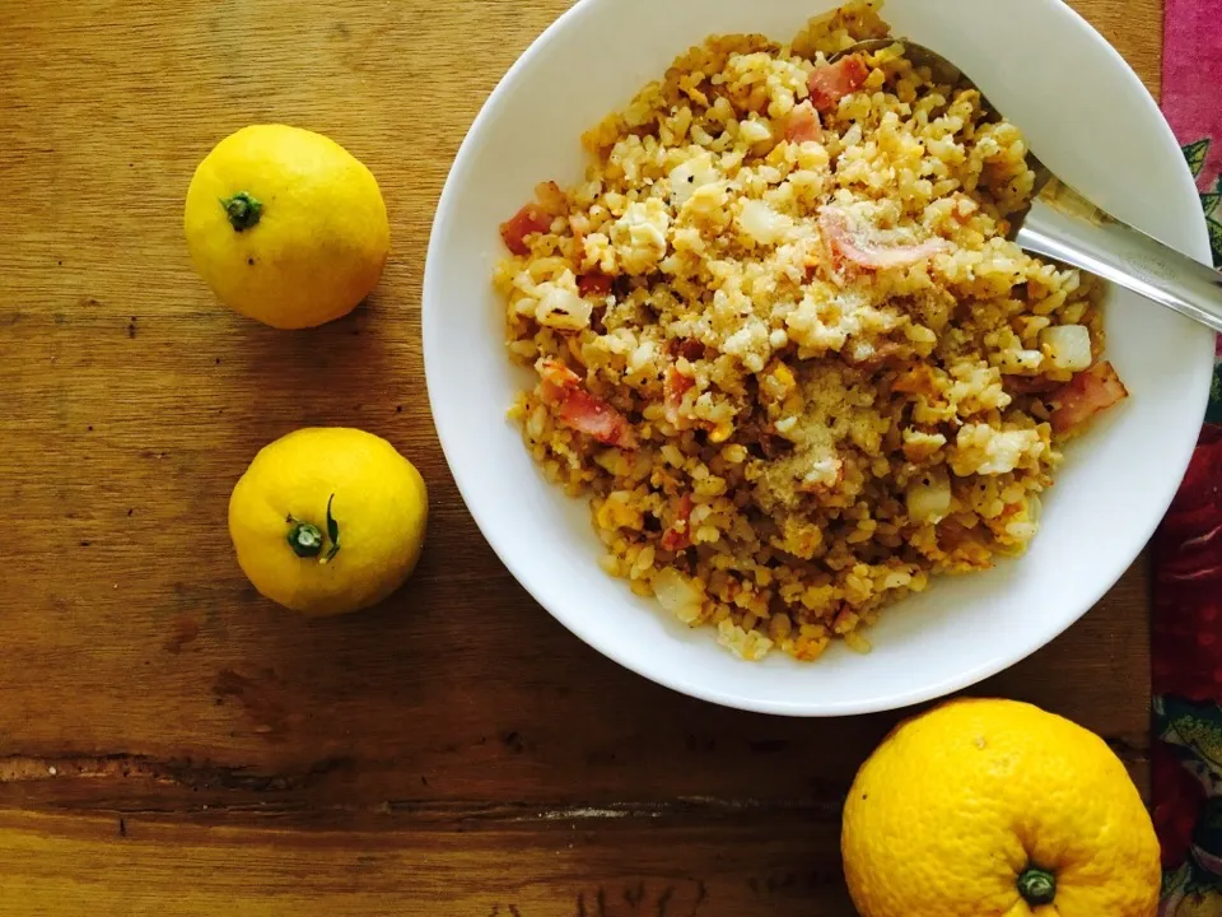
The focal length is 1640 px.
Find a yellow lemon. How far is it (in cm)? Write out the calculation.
Location: (287, 227)
Edges: (208, 156), (365, 296)
Span in pixels = √((365 − 208)² + (296 − 156)²) = 210 px
True span ≈ 5.7 cm
Depth = focal length × true span / span in pixels = 1640 × 5.7 / 210 = 44.5 cm
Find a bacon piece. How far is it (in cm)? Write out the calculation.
Location: (867, 250)
Edges: (820, 231), (943, 250)
Span in pixels = √((943 − 820)² + (250 − 231)²) = 124 px
True span ≈ 3.2 cm
Depth = focal length × true span / span in pixels = 1640 × 3.2 / 124 = 42.3 cm
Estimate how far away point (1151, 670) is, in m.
0.480
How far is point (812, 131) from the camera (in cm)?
42.9
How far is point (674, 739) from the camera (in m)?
0.484
